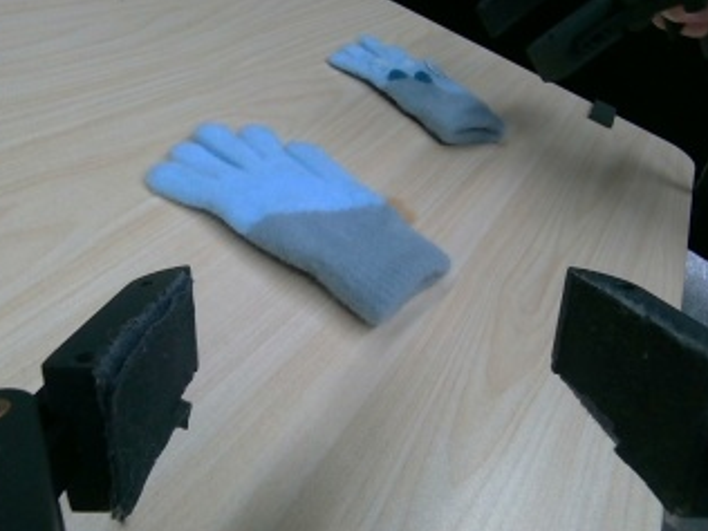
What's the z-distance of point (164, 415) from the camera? Maybe 8.1 cm.
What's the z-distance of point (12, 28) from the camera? Maybe 26.4 cm.
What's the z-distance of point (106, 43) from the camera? Maybe 28.0 cm.
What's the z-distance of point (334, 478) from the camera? Maybe 14.7 cm.
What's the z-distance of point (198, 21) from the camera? Maybe 33.2 cm.
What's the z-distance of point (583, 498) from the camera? Maybe 16.7 cm.
